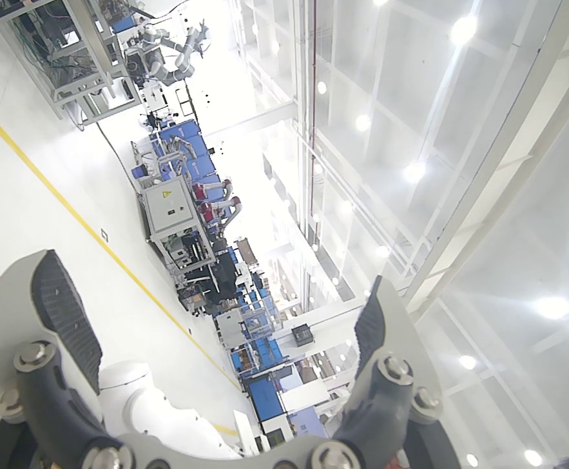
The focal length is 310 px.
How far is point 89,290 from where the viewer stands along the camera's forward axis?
2.136 meters

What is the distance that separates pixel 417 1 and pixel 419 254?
3743mm

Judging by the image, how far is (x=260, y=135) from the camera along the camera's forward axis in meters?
8.011

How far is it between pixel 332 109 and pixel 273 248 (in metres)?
3.621

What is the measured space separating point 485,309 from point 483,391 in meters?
1.561

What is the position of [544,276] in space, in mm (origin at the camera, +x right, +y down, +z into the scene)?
(3228, 532, 4221)

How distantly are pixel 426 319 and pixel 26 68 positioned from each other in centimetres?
722.6

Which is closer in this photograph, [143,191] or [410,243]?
[143,191]

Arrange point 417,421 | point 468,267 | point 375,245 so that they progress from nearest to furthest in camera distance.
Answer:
point 417,421, point 468,267, point 375,245

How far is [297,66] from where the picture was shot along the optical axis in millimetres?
7068

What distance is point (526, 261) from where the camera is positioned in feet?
14.730

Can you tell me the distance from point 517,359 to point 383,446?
6.015 m

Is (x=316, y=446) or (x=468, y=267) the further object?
(x=468, y=267)

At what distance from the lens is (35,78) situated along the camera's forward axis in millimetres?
2467

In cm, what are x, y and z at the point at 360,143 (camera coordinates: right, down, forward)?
(146.8, -178.2, 655.2)

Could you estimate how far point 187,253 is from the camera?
4.800 metres

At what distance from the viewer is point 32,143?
2036mm

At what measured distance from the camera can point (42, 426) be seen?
0.194 feet

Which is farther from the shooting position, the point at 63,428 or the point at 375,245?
the point at 375,245

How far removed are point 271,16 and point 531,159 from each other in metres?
6.347

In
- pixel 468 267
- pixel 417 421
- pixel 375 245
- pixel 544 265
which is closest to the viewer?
pixel 417 421

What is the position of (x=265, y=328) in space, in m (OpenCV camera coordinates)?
(-0.438, 2.202, 7.107)

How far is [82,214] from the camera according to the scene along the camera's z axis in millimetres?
2478
